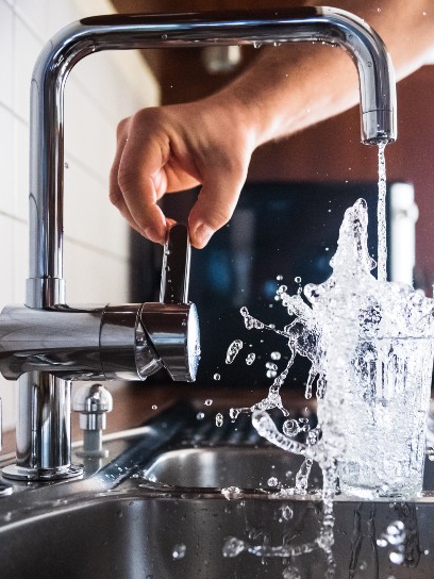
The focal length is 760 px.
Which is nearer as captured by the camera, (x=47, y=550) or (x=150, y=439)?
(x=47, y=550)

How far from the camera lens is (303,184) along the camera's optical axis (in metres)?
1.11

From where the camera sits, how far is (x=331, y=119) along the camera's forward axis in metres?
1.08

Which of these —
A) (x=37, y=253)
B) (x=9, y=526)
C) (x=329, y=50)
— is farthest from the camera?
(x=329, y=50)

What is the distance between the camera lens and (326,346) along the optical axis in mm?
655

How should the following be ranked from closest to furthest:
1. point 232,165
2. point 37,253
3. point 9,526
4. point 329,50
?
point 9,526 → point 37,253 → point 232,165 → point 329,50

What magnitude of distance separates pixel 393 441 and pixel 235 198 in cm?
29

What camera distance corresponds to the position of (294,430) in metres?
0.96

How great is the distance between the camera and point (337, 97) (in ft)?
3.32

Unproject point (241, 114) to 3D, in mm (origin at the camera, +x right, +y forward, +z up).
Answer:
(30, 904, 206)

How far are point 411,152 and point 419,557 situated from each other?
693mm

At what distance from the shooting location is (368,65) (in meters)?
0.56

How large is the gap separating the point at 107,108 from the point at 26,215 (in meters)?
0.23

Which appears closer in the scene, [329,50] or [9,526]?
[9,526]

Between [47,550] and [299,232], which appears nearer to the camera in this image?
[47,550]

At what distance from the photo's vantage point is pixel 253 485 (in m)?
0.83

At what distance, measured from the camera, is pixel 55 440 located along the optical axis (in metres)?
0.60

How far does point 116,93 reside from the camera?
1045 mm

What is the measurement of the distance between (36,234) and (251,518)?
0.89 ft

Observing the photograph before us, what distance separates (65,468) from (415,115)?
761 mm

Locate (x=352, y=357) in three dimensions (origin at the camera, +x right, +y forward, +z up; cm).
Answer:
(11, 62, -6)

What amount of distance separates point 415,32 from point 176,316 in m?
0.71

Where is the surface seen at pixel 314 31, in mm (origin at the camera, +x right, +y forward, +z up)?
(75, 591, 199)
